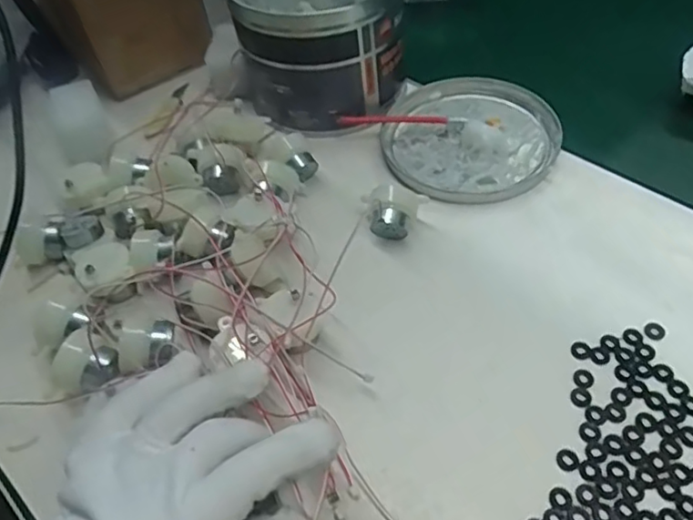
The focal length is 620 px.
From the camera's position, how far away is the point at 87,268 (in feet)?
1.22

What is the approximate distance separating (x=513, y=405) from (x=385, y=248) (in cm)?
12.7

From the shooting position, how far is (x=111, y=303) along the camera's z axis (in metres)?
0.39

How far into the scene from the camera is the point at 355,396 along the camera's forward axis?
0.33 metres

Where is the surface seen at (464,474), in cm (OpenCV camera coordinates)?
(5.8, 10.4, 30.2)

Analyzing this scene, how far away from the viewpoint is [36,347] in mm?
356

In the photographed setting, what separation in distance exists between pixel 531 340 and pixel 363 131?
8.42 inches

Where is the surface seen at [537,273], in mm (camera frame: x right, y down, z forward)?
(118, 8, 373)

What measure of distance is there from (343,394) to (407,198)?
13.0 cm

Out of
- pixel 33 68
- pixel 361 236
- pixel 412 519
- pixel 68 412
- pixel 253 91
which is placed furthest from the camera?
pixel 33 68

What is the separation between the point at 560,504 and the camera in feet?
0.93

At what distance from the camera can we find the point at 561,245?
0.38 m

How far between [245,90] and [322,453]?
1.056 ft

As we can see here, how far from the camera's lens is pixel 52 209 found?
1.377 feet

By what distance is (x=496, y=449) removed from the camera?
0.31m

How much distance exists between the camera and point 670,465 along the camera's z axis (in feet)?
0.95

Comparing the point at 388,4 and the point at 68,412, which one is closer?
the point at 68,412

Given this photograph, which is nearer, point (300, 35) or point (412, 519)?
point (412, 519)

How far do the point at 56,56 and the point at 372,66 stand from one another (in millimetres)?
284

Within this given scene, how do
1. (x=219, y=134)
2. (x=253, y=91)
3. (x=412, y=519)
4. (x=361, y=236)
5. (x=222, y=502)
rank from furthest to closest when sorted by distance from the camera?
(x=253, y=91) → (x=219, y=134) → (x=361, y=236) → (x=412, y=519) → (x=222, y=502)

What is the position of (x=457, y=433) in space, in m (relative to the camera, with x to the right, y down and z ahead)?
(0.057, 0.089, 0.318)

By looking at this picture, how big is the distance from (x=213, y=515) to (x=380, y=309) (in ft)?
0.50

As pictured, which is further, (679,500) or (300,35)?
(300,35)
